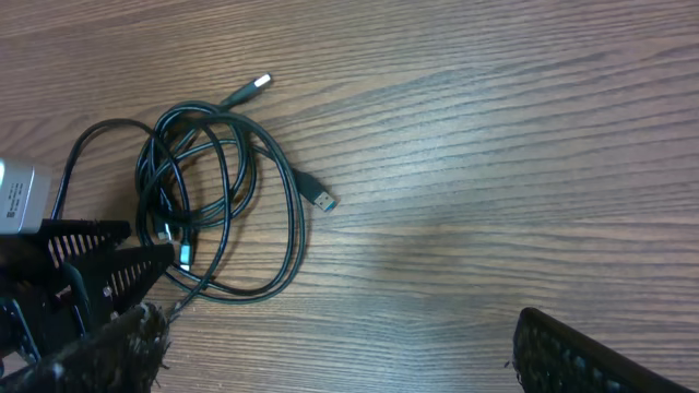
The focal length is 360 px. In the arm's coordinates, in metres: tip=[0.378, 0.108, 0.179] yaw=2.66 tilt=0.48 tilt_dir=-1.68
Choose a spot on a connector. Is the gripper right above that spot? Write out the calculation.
Connector: pixel (244, 94)
Where the gripper would land: (391, 243)
Gap right in the image ≈ -0.126 m
Gap up in the image ≈ 0.124 m
Image right, in the arm's axes = (cos(yaw), sin(yaw)) = (cos(2.66), sin(2.66)) = (-0.886, 0.463)
Image up, in the arm's axes = (-sin(yaw), cos(yaw)) = (-0.463, -0.886)
Move = gap right × image right + gap up × image up = -0.126 × (-0.886, 0.463) + 0.124 × (-0.463, -0.886) = (0.054, -0.168) m
Target = tip + move = (0.378, 0.108) + (0.054, -0.168) = (0.432, -0.060) m
Length of the move = √(0.054² + (-0.168)²) = 0.176 m
Lined up (within 0.02 m)? 0.176 ≥ 0.02, so no
